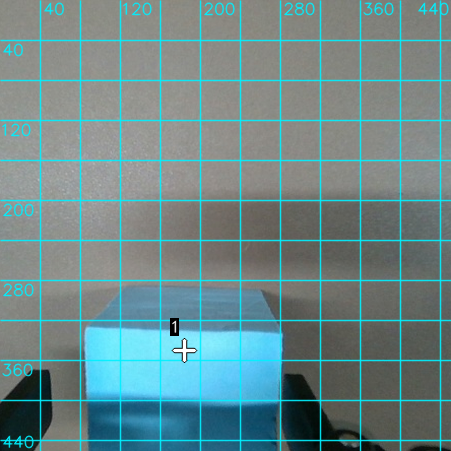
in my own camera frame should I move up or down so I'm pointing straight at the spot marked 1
Up
